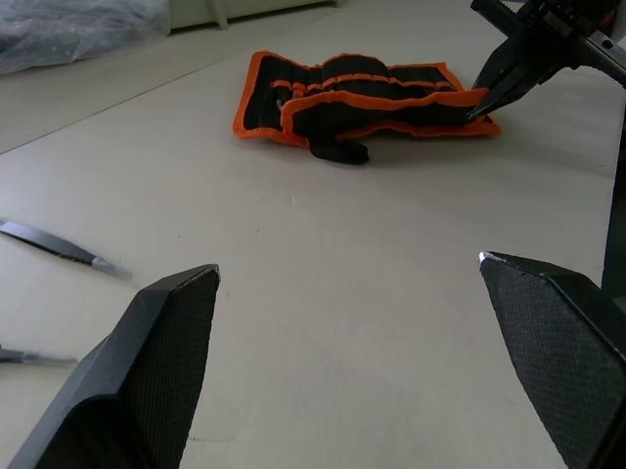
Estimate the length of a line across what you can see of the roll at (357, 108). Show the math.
Actual size ≈ 19.7 cm
Opposite edges: (240, 97), (496, 123)
Apparent size = √((496 − 240)² + (123 − 97)²) = 257 px
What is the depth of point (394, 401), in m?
0.140
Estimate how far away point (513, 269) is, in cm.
8.5
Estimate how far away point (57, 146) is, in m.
0.263
